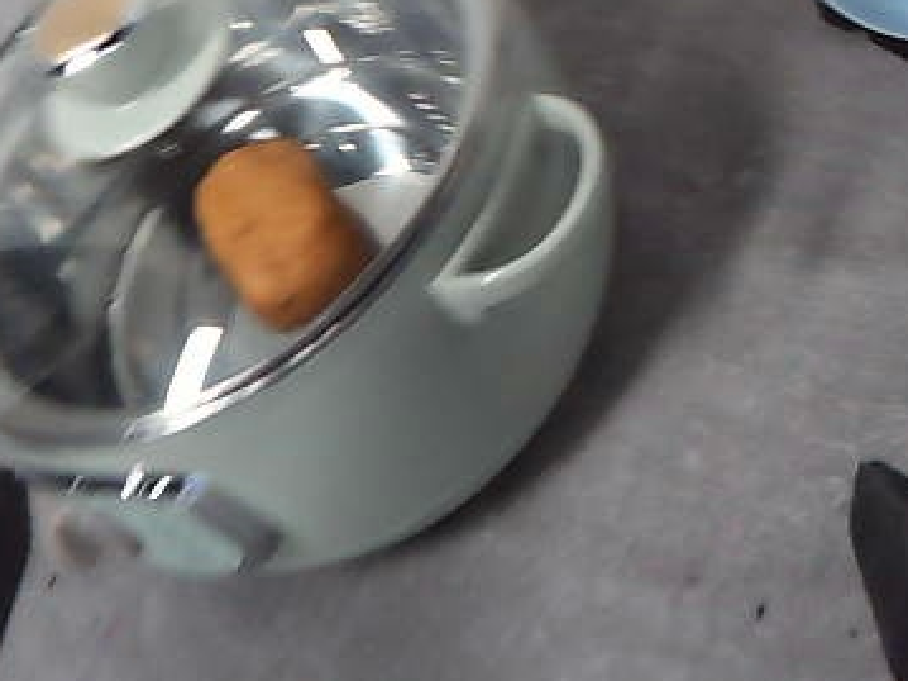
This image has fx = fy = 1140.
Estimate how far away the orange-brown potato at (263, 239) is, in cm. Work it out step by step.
Physical span ≈ 4.9 cm
Edges: (221, 270), (330, 192)
Span in pixels = sqrt((330 - 221)^2 + (270 - 192)^2) = 134 px
Distance from the camera = focal length * physical span / span in pixels = 1140 * 4.9 / 134 = 41.7 cm
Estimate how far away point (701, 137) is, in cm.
47.4
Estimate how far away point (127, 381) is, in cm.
46.0
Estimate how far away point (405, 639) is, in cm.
40.8
